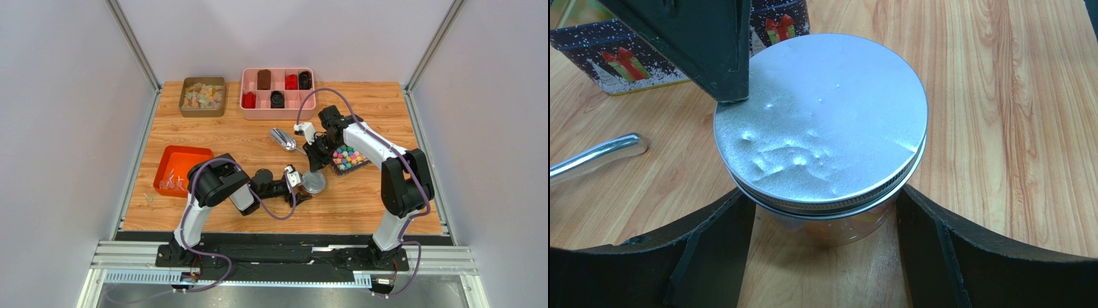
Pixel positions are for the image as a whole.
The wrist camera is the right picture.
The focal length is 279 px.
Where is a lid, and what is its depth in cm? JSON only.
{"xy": [826, 109], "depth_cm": 10.2}
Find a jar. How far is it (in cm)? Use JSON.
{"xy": [826, 228], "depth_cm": 11.1}
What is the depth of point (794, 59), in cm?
11.7
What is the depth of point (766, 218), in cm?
15.3
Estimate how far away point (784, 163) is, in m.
0.093
